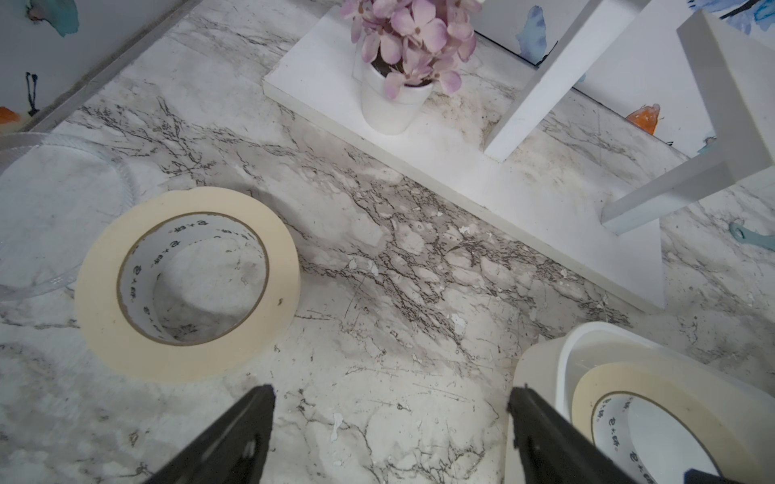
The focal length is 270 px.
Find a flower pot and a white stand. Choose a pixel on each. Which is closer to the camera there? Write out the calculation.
Flower pot: at (388, 115), depth ≈ 24.5 cm
White stand: at (604, 19), depth ≈ 18.0 cm
Comparison: 18.0 < 24.5
Closer to the camera: white stand
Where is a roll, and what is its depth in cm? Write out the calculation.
Position in the image: (179, 219)
Edge pixels: (152, 199), (220, 371)
Size in the image = √((220 − 152)² + (371 − 199)²) = 185 px
True size ≈ 11.4 cm
Distance = focal length × true size / size in the image = 270 × 11.4 / 185 = 16.6 cm
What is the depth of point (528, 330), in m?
0.258
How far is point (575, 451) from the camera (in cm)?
6.4
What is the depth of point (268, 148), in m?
0.250
